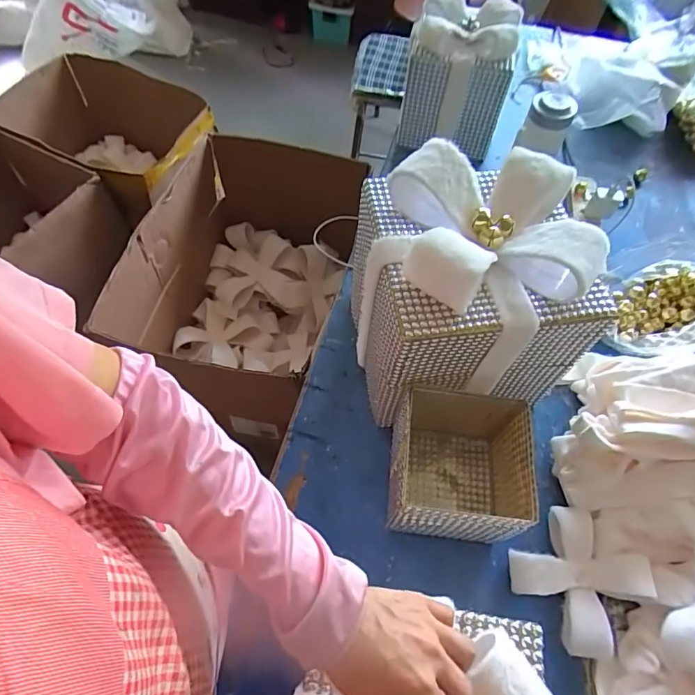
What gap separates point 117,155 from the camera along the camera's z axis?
2122 mm

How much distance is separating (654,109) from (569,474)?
1.14 meters

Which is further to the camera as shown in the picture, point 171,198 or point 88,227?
point 88,227

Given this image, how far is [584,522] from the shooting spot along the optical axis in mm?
668

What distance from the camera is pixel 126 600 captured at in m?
0.26

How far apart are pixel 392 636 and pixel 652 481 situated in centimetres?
49.6

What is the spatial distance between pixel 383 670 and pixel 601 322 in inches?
18.12

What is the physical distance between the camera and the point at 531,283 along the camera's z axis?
1.927ft

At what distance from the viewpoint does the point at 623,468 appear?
65.7cm

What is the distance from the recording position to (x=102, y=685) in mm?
209

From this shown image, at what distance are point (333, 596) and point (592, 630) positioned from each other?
1.441ft

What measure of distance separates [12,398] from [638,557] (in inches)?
28.74

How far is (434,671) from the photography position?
337 mm

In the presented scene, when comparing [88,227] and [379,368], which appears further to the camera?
[88,227]

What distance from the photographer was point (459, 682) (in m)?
0.35

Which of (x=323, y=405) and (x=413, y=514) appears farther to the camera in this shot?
(x=323, y=405)

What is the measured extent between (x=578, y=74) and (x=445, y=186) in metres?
1.30

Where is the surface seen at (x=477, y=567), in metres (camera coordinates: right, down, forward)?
(0.180, 0.305, 0.654)

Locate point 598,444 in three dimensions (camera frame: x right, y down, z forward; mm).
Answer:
(355, 136, 668)

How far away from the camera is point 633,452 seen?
64.7 cm

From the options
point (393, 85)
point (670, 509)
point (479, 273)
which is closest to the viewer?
point (479, 273)

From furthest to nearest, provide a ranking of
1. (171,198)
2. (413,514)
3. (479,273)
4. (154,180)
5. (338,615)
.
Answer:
(154,180) → (171,198) → (413,514) → (479,273) → (338,615)

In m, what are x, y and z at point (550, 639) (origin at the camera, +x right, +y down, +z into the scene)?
(0.263, 0.377, 0.610)
